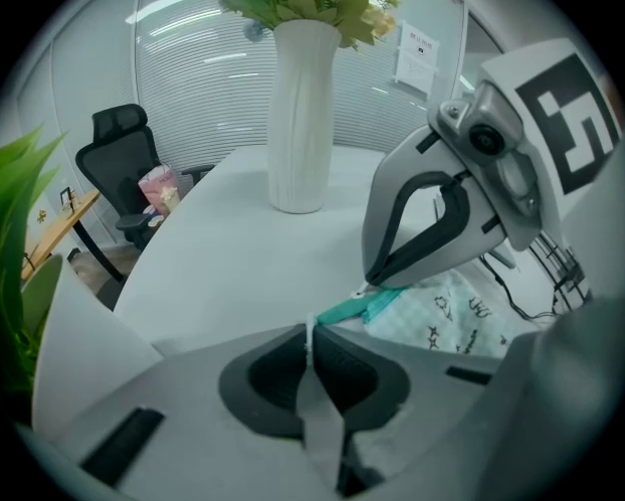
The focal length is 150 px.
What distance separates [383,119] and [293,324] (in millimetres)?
1296

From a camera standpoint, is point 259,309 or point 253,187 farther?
point 253,187

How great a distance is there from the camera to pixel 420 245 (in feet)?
0.296

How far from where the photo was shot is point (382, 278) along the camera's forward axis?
0.107 meters

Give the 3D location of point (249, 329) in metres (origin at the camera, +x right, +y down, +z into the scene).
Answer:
(-0.048, 0.060, 0.103)

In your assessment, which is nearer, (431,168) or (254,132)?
(431,168)

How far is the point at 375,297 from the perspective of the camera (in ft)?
0.367

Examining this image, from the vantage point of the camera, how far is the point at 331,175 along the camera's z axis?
0.350 m

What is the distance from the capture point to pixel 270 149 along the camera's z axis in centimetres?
16.5

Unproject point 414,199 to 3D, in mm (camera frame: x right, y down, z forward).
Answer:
(238, -119, 306)

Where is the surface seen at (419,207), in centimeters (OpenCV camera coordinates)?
(22.9, -9.2, 27.9)

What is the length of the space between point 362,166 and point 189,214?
0.486m

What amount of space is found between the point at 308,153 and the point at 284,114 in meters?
0.052

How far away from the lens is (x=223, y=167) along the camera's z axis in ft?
1.237

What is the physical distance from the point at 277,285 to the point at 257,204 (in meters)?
0.152

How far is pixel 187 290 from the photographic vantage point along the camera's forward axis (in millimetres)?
117

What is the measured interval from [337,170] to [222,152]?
888 mm

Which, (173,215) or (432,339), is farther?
(173,215)

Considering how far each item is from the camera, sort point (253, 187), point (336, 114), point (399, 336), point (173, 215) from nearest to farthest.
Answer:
point (399, 336) → point (173, 215) → point (253, 187) → point (336, 114)

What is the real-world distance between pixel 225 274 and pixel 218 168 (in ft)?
1.328

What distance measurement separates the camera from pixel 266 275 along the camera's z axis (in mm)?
139

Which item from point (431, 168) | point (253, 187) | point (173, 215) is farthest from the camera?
point (253, 187)

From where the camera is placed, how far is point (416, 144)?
0.068 meters
